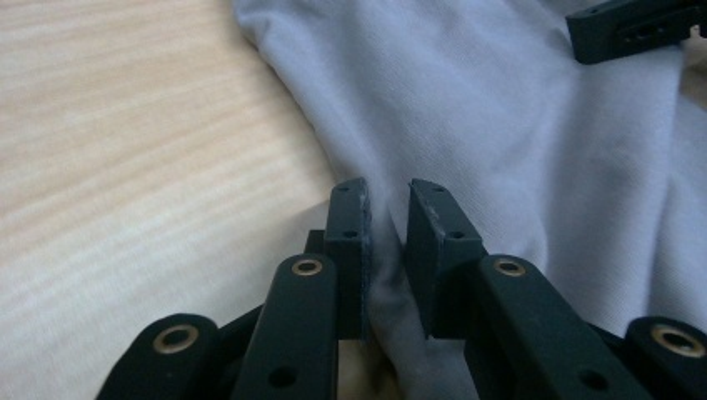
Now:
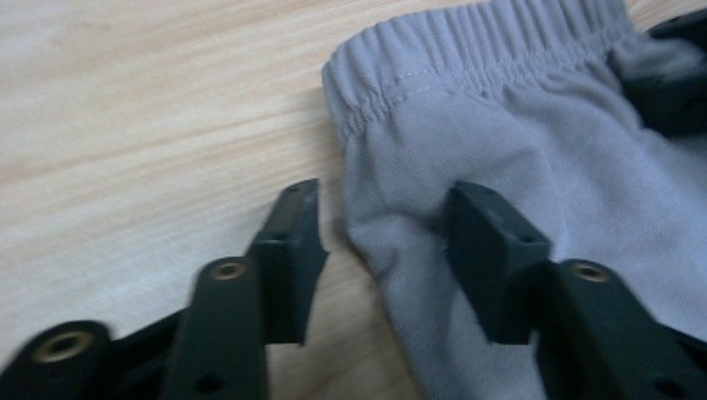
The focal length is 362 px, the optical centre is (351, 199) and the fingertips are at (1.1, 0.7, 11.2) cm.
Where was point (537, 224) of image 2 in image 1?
[373, 8]
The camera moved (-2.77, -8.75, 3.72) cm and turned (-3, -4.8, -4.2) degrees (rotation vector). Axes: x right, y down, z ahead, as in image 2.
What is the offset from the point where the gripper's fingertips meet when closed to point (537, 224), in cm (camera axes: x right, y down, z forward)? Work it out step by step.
Same point in image 1: (373, 8)
Lens distortion: small
With the camera's turn undone = (373, 8) rotated by (3, 4.8, 4.2) degrees = (420, -16)
Shift in y = -16 - 224 = -240 px
Pixels from centre = -16 - 199 = -215 px
Depth = (focal length * move down - pixels from centre * move ahead) / shift = (362 * (-8.75) - (-215) * 3.72) / (-240) = (-3167.5 - (-799.8)) / (-240) = -2367.7 / (-240) = 9.9 cm
Right of the camera = (x - centre x) * depth / focal length = (537 - 351) * 9.9 / 362 = 5.1 cm
Down from the camera = (y - centre y) * depth / focal length = (224 - 199) * 9.9 / 362 = 0.7 cm
From the fingertips = (right, down, depth) - fingertips = (5.1, 0.7, 9.9) - (1.1, 0.7, 11.2) = (4.0, 0.0, -1.3) cm
If I closed now, would that point be between the fingertips? maybe
